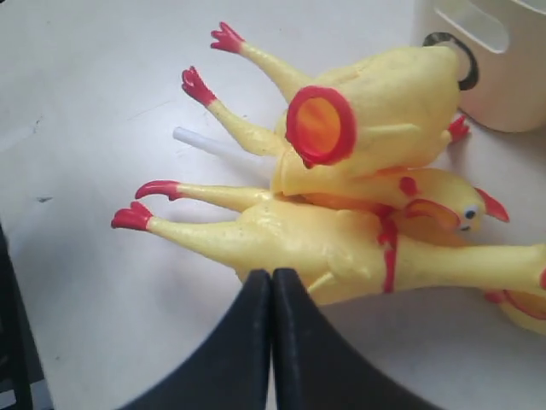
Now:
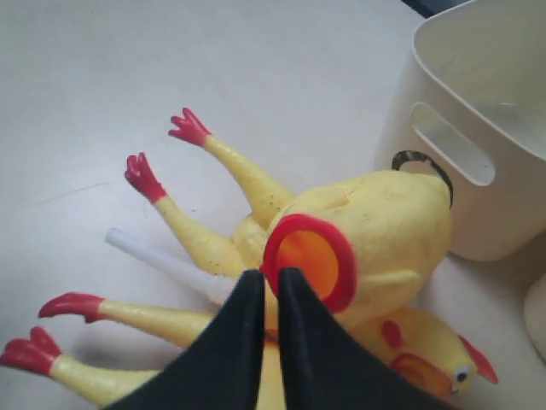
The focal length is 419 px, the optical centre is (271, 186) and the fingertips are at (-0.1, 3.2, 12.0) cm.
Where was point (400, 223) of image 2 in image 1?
[397, 84]
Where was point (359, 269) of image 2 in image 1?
[358, 123]
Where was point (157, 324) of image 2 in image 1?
[221, 197]
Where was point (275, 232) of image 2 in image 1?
[292, 104]
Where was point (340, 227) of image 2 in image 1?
[341, 90]
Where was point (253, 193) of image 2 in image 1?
[286, 86]
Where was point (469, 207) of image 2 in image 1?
[493, 79]
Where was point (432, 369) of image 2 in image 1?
[443, 209]
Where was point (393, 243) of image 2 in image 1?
[391, 100]
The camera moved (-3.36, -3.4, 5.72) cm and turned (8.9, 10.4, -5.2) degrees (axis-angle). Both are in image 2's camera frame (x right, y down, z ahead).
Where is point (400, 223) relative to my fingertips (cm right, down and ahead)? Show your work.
In image 1: (397, 84)
Lens distortion: small
Corrected for the turn = (397, 84) rotated by (-8.9, -10.4, 5.2) degrees = (321, 161)
Disparity in x = 321 − 400 = -79 px
Pixels from centre = 321 − 271 = 50 px
Depth = (focal length × move right − pixels from centre × move ahead) / disparity = (419 × (-3.36) − 50 × 5.72) / (-79) = (-1407.84 − 286) / (-79) = -1693.84 / (-79) = 21.4 cm
Right of the camera = (x − centre x) × depth / focal length = (400 − 271) × 21.4 / 419 = 6.6 cm
Down from the camera = (y − centre y) × depth / focal length = (223 − 186) × 21.4 / 419 = 1.9 cm
From the fingertips = (right, down, depth) − fingertips = (6.6, 1.9, 21.4) − (-0.1, 3.2, 12.0) = (6.7, -1.3, 9.4) cm
Would the fingertips close on that exact spot? no
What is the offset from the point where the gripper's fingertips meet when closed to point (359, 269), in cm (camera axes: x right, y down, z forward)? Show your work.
In image 1: (358, 123)
Lens distortion: small
Corrected for the turn = (358, 123) rotated by (-8.9, -10.4, 5.2) degrees = (282, 194)
Disparity in x = 282 − 359 = -77 px
Pixels from centre = 282 − 271 = 11 px
Depth = (focal length × move right − pixels from centre × move ahead) / disparity = (419 × (-3.36) − 11 × 5.72) / (-77) = (-1407.84 − 62.92) / (-77) = -1470.76 / (-77) = 19.1 cm
Right of the camera = (x − centre x) × depth / focal length = (359 − 271) × 19.1 / 419 = 4.0 cm
Down from the camera = (y − centre y) × depth / focal length = (269 − 186) × 19.1 / 419 = 3.8 cm
From the fingertips = (right, down, depth) − fingertips = (4.0, 3.8, 19.1) − (-0.1, 3.2, 12.0) = (4.1, 0.6, 7.1) cm
Would the fingertips close on that exact spot? no
